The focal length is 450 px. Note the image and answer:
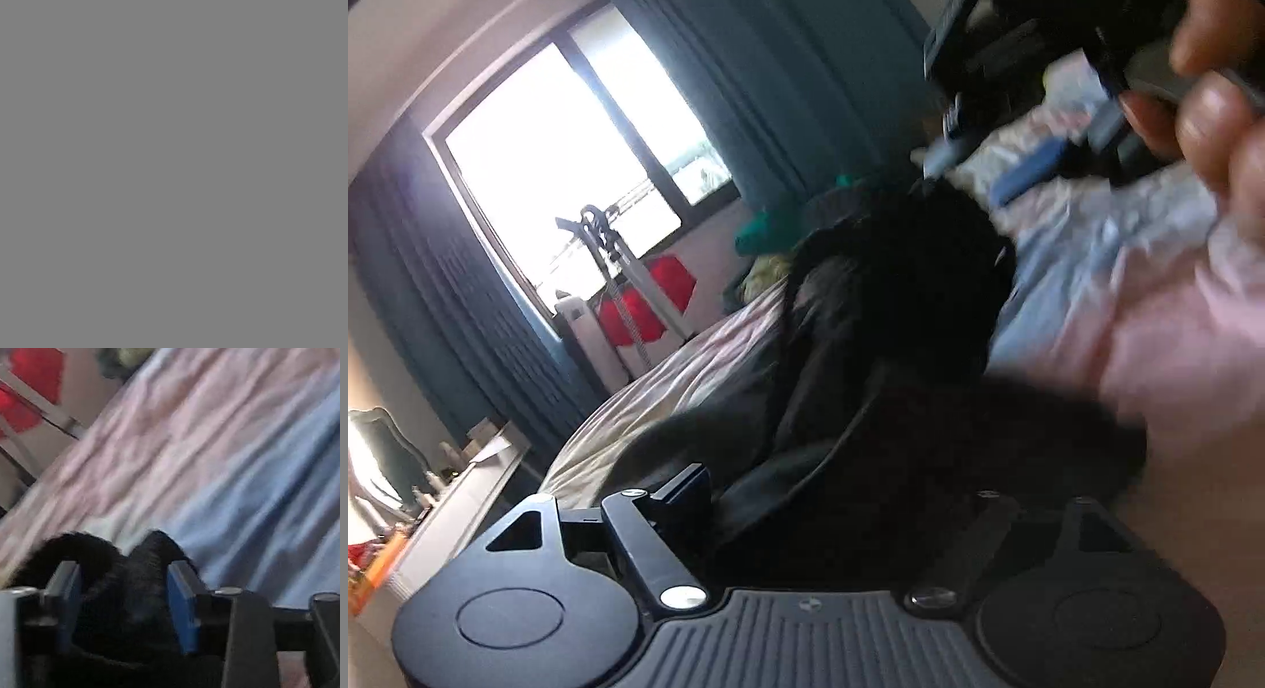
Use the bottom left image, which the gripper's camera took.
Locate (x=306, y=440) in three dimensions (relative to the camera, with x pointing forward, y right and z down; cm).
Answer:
(33.5, 10.6, -5.7)

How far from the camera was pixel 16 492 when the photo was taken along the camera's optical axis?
138.7 cm

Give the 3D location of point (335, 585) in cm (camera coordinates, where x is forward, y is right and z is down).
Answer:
(24.0, 9.3, 3.9)

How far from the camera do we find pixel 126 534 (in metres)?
0.498

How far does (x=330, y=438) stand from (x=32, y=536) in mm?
511

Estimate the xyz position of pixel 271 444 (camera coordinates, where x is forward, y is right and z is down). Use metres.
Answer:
(0.373, 0.086, -0.060)

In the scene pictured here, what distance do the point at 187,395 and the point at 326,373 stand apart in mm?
236

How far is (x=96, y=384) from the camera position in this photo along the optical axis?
172.8 cm

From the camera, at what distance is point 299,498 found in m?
0.306

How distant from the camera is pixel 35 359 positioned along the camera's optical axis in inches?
55.26

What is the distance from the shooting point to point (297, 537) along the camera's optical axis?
287 millimetres

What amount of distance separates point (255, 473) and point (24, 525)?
485mm

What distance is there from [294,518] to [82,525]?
0.361 metres

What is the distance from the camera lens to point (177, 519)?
1.400ft

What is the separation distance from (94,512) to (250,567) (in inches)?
12.76

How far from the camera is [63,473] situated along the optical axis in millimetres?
727

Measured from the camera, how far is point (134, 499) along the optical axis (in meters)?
0.533
